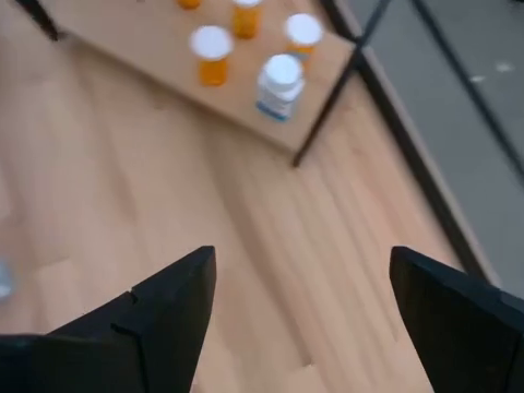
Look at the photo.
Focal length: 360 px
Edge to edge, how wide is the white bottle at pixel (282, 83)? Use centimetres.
5.1 centimetres
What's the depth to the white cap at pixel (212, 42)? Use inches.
16.5 inches
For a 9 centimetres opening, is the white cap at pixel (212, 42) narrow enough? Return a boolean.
true
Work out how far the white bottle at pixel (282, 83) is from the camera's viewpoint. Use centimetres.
39.7 centimetres
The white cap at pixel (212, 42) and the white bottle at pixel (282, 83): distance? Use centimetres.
10.2 centimetres
